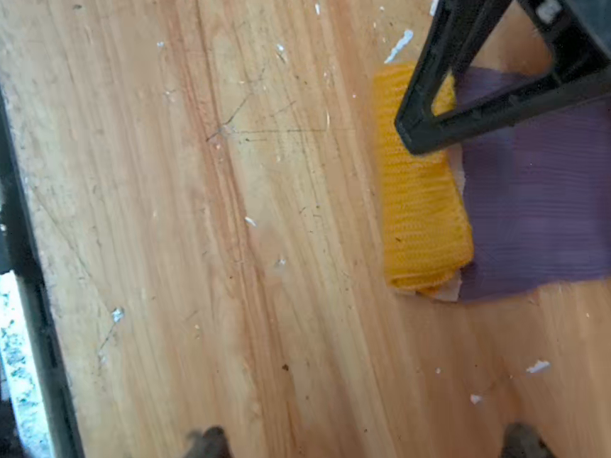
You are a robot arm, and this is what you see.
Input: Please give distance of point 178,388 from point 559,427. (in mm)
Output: Around 164 millimeters.
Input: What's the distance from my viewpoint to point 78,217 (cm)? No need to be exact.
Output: Around 18 centimeters.
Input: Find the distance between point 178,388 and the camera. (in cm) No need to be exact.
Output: Around 19 centimeters.
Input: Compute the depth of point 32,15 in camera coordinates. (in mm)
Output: Around 173 millimeters.
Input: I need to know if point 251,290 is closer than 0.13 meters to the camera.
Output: No.
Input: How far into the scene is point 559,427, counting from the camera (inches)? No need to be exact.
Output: Around 8 inches.
